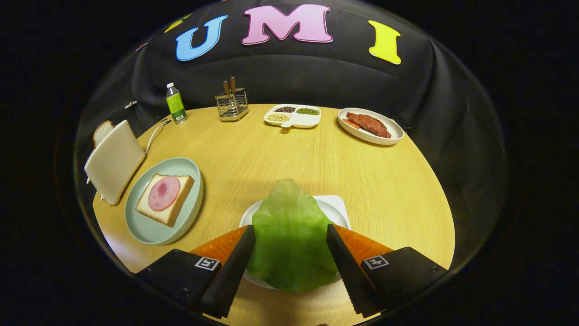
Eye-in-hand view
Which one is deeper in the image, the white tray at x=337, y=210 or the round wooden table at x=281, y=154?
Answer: the round wooden table
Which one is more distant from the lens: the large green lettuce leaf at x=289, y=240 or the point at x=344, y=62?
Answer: the point at x=344, y=62
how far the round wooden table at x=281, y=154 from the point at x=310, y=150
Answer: 0.066 meters
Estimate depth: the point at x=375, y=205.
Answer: 0.210 meters
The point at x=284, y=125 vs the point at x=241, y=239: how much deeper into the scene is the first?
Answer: 0.264 meters
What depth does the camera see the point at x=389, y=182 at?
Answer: 0.249 meters
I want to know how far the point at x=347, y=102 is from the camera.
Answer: 0.553 meters
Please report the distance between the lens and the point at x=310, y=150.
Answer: 0.324 meters
